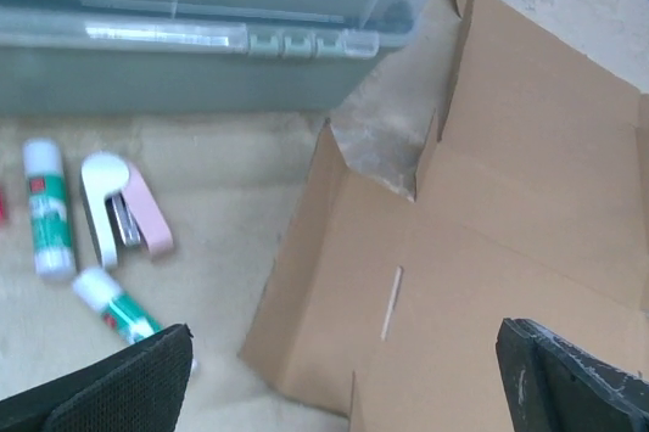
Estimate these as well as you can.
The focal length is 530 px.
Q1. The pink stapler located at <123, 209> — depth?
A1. The pink stapler located at <123, 209> sits about 31.2 centimeters away.

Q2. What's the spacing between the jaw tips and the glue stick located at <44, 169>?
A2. It measures 25.2 centimeters.

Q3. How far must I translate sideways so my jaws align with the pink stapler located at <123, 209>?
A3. Close to 14.6 centimeters to the left.

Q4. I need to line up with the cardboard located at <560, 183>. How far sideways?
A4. I'd say 18.9 centimeters to the right.

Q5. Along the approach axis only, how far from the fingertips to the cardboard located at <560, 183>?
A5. It's 31.4 centimeters.

